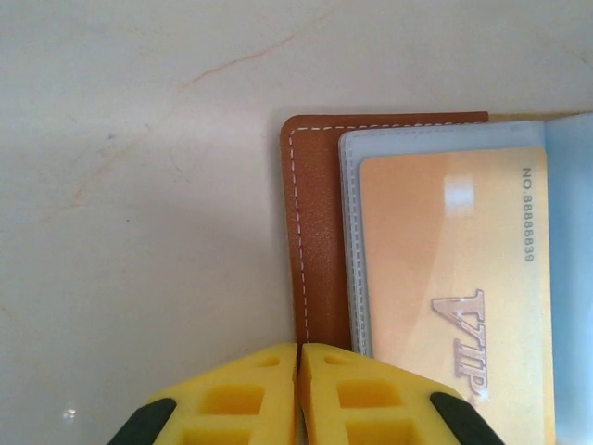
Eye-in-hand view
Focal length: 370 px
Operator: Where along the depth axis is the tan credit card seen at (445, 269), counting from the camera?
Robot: It's about 86 mm away.
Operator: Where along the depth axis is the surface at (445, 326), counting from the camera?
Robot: It's about 87 mm away.
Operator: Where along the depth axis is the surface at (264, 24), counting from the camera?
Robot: It's about 82 mm away.
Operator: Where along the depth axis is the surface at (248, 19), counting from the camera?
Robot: It's about 81 mm away.
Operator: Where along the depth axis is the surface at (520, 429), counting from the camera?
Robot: It's about 95 mm away.
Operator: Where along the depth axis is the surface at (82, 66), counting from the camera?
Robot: It's about 74 mm away.
